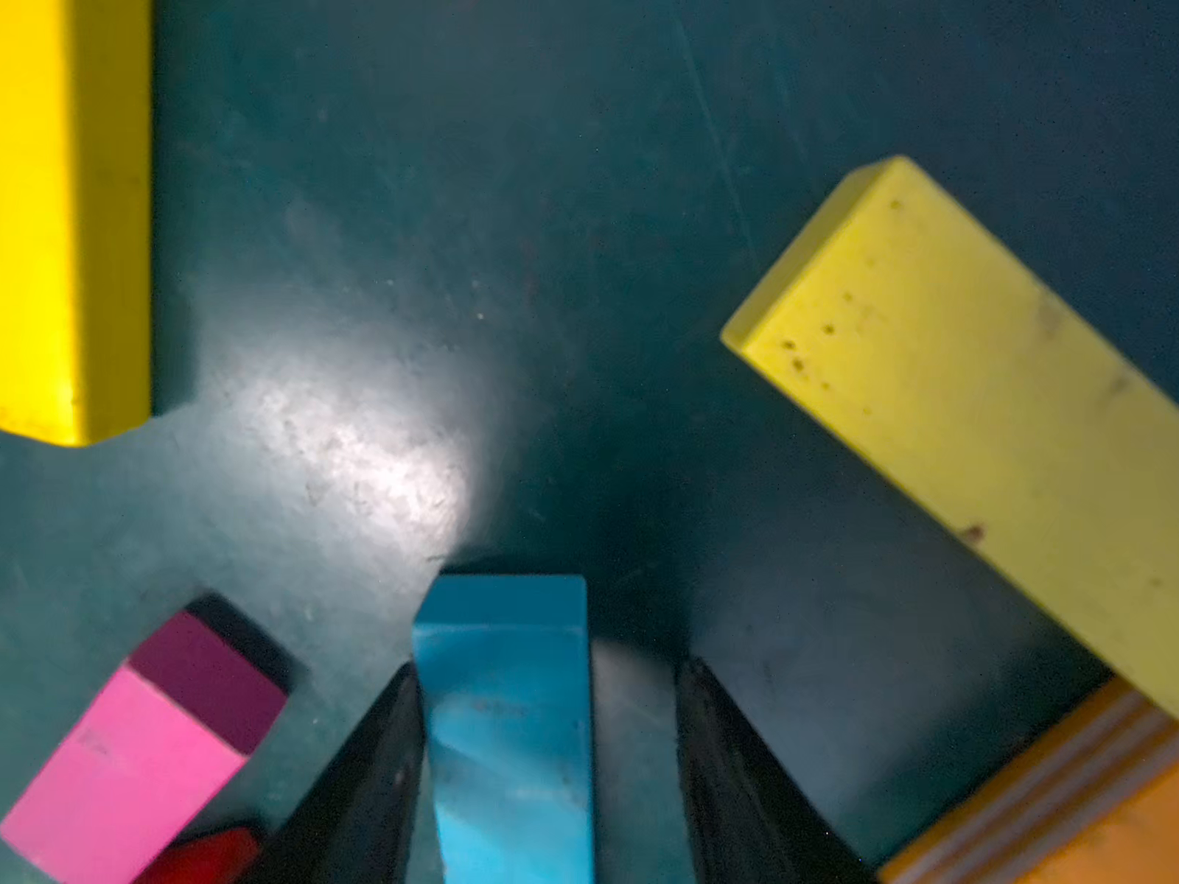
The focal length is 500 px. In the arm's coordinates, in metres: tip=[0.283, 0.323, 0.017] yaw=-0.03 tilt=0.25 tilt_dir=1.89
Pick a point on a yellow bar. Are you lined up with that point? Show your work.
Yellow bar: at (896, 323)
Going straight down, the gripper lands at: (541, 708)
Error right in the picture ≈ 0.047 m
Error up in the picture ≈ 0.068 m
Picture right, in the arm's axes = (cos(yaw), sin(yaw)) = (cos(-0.03), sin(-0.03)) = (1.000, -0.030)
Picture up, in the arm's axes = (-sin(yaw), cos(yaw)) = (0.030, 1.000)
Move = error right × picture right + error up × picture up = 0.047 × (1.000, -0.030) + 0.068 × (0.030, 1.000) = (0.049, 0.067) m
Goal = tip + move = (0.283, 0.323) + (0.049, 0.067) = (0.332, 0.390) m
Distance to move = √(0.049² + 0.067²) = 0.083 m
Lined up (within 0.02 m)? 0.083 ≥ 0.02, so no
